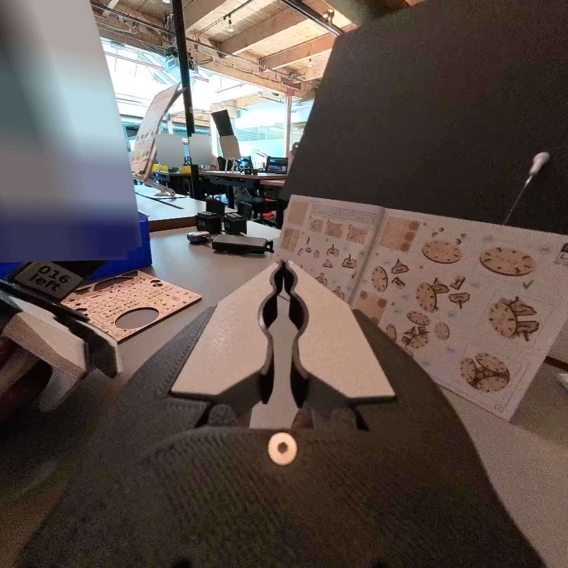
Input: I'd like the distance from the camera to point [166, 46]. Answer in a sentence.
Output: The camera is separated from point [166, 46] by 488.6 cm.
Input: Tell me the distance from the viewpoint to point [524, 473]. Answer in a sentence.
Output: In this image, the depth of point [524, 473] is roughly 18.1 cm.
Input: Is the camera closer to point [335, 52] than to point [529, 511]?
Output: Nope
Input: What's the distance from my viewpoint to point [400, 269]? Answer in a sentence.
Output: The picture puts point [400, 269] at a depth of 28.2 cm.
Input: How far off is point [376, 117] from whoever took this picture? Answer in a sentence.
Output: From the lens, point [376, 117] is about 33.9 cm away.
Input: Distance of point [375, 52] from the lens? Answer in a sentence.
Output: The depth of point [375, 52] is 35.2 cm.
